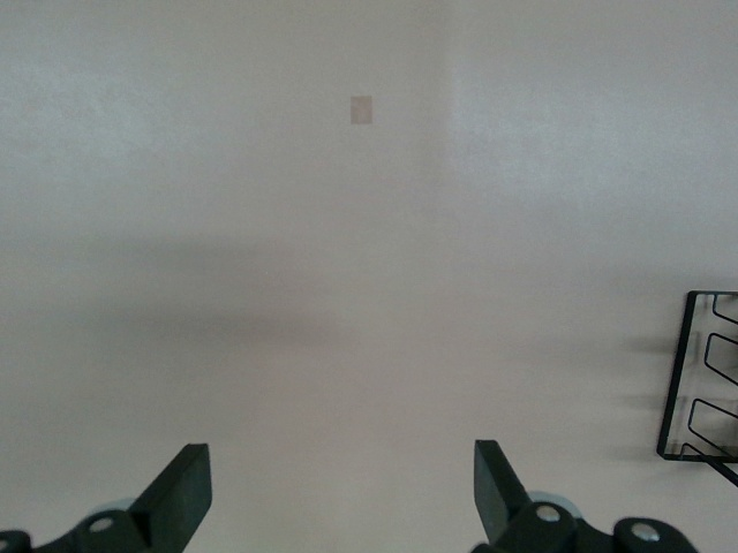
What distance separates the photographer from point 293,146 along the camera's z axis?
0.508m

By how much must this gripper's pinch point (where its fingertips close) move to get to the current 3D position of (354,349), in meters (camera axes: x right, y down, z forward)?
(-0.012, 0.023, 0.394)

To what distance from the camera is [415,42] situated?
1.592ft

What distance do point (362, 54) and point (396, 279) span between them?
255mm

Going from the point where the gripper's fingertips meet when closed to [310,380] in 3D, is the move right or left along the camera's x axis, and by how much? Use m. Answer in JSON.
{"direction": "left", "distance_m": 0.068}

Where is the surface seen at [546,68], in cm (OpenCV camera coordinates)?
(19.2, -23.6, 49.1)

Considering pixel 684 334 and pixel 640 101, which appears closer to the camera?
pixel 640 101

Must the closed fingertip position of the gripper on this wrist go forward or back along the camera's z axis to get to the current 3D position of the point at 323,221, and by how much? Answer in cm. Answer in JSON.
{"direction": "forward", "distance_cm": 36.2}

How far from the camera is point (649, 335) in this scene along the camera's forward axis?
55.6 cm

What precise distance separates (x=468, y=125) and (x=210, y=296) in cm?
36.6

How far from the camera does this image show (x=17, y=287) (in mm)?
542

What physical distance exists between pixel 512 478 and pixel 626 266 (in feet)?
1.641

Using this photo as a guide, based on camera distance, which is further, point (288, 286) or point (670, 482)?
point (670, 482)

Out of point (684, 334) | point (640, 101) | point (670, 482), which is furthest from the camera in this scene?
point (670, 482)

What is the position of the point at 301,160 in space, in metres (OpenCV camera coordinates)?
(-0.081, -0.138, 0.511)

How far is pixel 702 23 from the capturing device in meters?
0.482

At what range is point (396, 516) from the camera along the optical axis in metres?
0.609

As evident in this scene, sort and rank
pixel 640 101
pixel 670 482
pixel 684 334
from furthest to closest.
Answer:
pixel 670 482 > pixel 684 334 > pixel 640 101

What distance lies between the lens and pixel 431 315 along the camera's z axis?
550mm

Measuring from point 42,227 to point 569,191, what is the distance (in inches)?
24.56

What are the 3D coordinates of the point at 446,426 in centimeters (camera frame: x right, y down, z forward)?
(9.7, 19.0, 58.1)

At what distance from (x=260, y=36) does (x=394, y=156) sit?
0.195 meters

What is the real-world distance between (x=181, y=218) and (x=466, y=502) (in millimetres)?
522

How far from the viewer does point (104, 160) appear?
0.511 metres

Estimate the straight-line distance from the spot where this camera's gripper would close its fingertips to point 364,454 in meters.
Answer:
0.456

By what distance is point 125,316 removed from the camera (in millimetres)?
550
